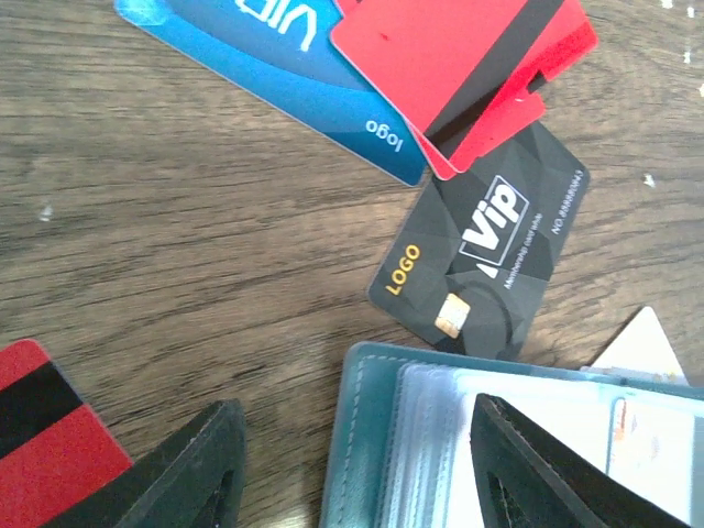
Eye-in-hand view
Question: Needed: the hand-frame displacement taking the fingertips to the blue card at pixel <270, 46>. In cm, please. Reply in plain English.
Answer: 2.3cm to the left, 7.7cm up and 5.1cm forward to reach the blue card at pixel <270, 46>.

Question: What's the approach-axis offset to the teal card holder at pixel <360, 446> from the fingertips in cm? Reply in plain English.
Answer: 0.8cm in the pointing direction.

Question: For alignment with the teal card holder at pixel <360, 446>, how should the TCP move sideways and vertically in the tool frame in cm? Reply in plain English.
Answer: That's 0.0cm to the right and 1.5cm down.

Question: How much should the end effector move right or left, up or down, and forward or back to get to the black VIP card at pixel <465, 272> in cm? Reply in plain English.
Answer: Roughly 3.2cm to the right, 1.7cm up and 4.4cm forward.

